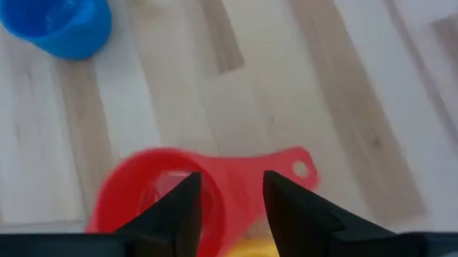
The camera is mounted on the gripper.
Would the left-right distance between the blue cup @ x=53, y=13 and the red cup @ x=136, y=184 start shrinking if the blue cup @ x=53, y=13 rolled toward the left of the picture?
no
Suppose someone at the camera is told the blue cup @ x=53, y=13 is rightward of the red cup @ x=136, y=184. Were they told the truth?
no
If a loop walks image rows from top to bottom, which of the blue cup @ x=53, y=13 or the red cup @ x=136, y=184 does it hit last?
the red cup
